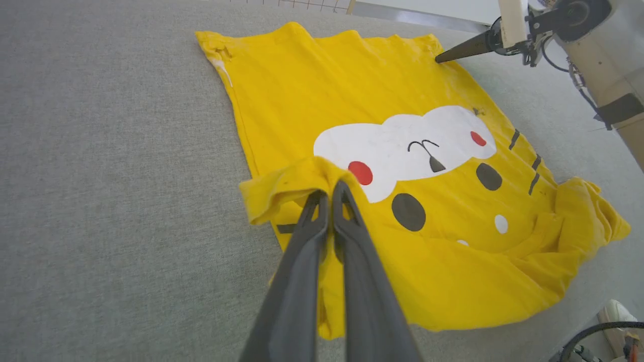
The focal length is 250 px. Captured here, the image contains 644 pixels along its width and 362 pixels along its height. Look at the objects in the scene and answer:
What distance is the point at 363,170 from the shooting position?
0.221m

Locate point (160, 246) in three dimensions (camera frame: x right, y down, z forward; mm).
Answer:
(-104, 47, 153)

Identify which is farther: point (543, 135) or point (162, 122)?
point (543, 135)

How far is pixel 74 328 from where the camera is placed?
0.407ft

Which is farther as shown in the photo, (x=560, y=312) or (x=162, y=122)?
(x=560, y=312)

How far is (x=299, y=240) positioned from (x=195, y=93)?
0.195 meters

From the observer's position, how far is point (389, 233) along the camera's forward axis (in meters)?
0.201

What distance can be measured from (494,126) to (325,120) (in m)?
0.225

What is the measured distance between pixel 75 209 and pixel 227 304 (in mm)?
114

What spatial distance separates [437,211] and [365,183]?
0.072 meters

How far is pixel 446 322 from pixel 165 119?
264mm

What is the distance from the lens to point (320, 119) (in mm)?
233

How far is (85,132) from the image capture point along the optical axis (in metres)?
0.171

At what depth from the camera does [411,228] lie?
0.207m

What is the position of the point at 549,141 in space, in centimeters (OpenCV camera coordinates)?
(34.1, -4.6, 35.7)

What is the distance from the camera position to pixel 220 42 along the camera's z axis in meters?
0.241

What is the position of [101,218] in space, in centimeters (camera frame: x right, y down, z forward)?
(-14.1, 2.9, 15.0)

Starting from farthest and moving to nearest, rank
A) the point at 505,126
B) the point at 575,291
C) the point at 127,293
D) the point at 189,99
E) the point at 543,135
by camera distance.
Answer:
1. the point at 543,135
2. the point at 505,126
3. the point at 575,291
4. the point at 189,99
5. the point at 127,293

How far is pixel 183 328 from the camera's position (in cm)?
13.9

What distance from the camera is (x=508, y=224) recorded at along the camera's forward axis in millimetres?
237

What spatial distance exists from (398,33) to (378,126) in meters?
0.220

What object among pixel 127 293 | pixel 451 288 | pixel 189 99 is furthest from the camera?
pixel 189 99
